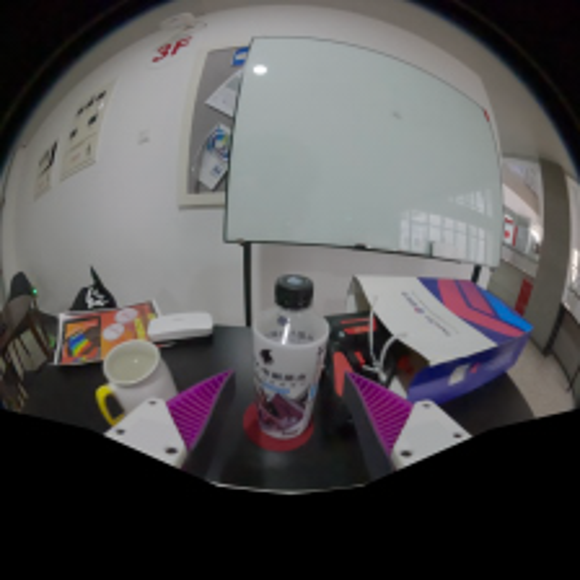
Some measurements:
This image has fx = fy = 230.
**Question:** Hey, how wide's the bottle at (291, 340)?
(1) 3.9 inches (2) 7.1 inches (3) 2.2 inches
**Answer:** (3)

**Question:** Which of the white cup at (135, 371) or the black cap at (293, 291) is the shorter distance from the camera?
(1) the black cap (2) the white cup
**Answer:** (1)

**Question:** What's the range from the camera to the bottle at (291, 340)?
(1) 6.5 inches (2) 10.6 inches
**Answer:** (1)

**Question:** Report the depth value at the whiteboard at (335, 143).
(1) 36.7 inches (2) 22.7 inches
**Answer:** (2)

